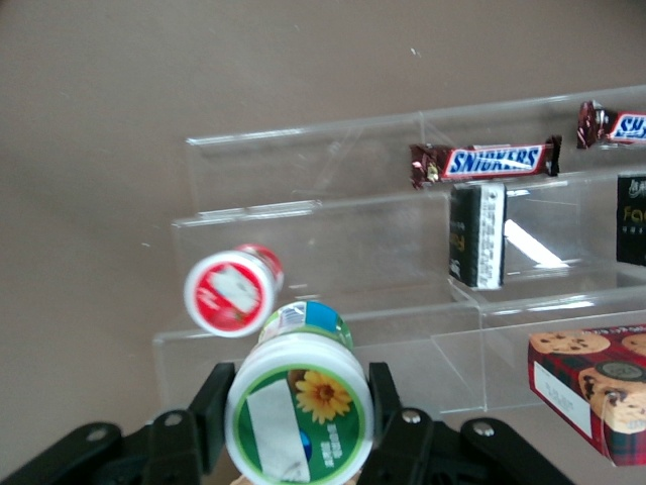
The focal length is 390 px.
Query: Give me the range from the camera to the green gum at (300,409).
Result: about 131mm
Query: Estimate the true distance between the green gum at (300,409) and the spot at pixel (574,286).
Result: about 333mm
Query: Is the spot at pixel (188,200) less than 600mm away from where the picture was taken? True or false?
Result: true
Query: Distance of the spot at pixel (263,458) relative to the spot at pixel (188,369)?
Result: about 166mm
